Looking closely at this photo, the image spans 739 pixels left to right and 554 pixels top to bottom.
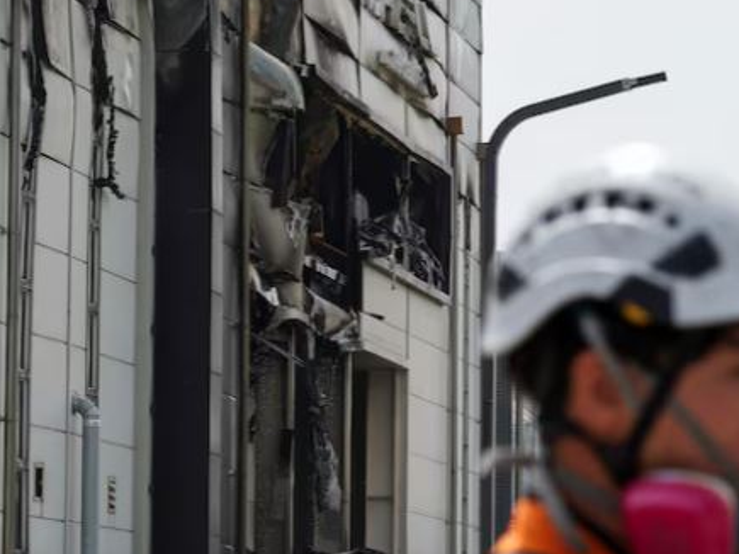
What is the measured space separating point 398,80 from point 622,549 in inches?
2196

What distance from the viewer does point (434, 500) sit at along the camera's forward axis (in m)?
63.5

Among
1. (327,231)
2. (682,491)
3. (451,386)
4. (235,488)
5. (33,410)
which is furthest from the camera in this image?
(451,386)

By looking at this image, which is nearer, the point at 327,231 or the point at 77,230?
the point at 77,230

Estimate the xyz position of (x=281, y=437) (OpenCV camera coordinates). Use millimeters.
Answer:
(-1536, 2796, 50639)

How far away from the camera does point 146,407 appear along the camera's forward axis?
43.5 metres

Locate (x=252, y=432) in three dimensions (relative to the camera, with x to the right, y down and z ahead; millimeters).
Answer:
(-1950, 2589, 48463)

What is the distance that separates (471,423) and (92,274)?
27.3 meters

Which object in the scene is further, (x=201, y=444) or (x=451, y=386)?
(x=451, y=386)

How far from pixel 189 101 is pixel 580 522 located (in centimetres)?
4107

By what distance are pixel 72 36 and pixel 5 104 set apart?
303cm

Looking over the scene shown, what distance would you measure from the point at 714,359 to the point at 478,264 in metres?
64.9

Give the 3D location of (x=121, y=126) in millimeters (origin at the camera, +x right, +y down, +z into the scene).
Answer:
(-3599, -2185, 42205)

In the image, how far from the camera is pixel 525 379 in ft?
11.8

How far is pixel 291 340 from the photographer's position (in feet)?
167

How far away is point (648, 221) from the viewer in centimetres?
347

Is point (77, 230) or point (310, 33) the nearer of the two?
point (77, 230)

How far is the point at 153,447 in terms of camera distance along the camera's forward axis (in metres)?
43.6

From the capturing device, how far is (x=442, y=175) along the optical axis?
208 feet

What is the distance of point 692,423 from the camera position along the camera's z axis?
11.3ft

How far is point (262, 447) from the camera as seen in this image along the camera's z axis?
49873mm

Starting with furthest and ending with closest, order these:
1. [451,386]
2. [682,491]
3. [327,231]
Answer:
[451,386], [327,231], [682,491]

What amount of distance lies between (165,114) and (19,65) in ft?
23.8
